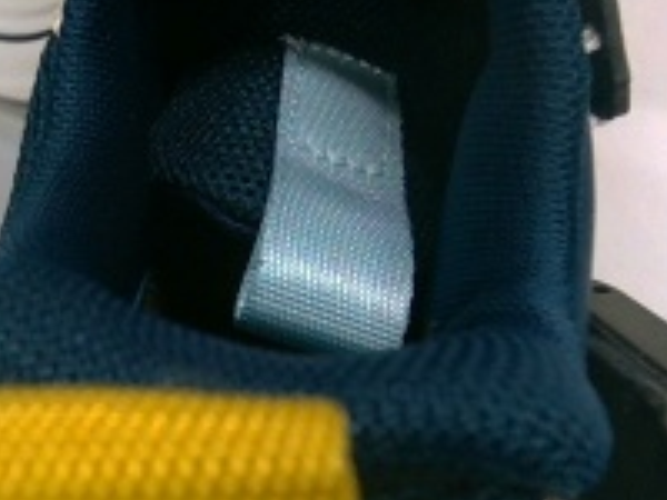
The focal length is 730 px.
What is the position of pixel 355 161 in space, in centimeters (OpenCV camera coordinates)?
(0.2, -1.1, 9.4)

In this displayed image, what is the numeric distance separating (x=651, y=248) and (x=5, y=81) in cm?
20.6

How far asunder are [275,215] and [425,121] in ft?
0.08

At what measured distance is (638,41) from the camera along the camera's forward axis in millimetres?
279

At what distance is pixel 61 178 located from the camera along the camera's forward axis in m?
0.08

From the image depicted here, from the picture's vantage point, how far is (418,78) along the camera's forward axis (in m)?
0.10

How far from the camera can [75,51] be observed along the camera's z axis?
0.256 ft

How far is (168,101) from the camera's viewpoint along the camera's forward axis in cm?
9.4

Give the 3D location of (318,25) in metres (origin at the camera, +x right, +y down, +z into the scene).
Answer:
(-0.002, -0.030, 0.097)

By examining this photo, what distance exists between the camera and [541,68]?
8.1 cm

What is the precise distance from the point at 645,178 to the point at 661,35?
0.225 feet

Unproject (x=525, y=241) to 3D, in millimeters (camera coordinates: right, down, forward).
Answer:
(19, -1, 78)

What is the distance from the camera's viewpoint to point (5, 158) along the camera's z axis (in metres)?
0.23

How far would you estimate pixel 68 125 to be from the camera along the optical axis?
3.04 inches

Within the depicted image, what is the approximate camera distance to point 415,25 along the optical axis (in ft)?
0.32

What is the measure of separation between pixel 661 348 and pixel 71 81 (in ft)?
0.25

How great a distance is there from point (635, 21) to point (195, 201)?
9.59 inches
